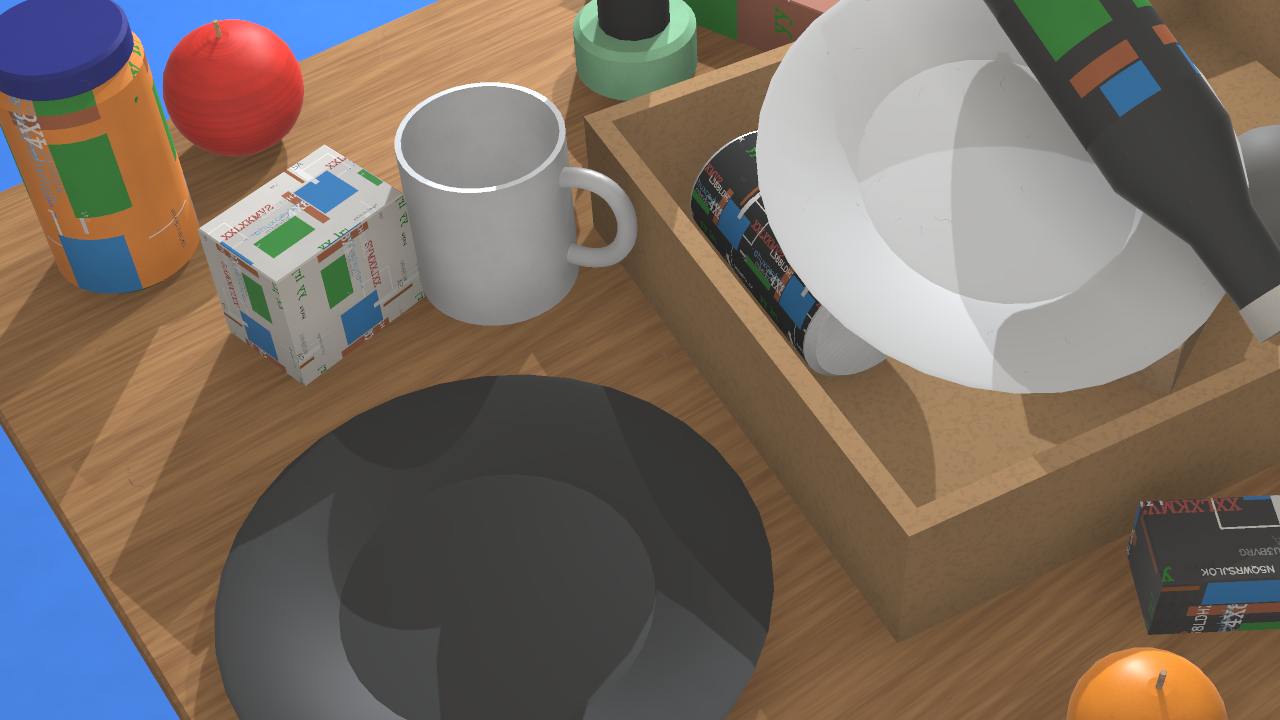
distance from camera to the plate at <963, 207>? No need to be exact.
81cm
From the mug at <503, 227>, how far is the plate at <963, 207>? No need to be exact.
22cm
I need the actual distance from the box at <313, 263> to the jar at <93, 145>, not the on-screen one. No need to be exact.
12cm
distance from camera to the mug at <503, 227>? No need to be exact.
83cm
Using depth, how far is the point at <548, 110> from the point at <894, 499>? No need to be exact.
28cm
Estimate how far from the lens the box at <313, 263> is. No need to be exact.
81cm
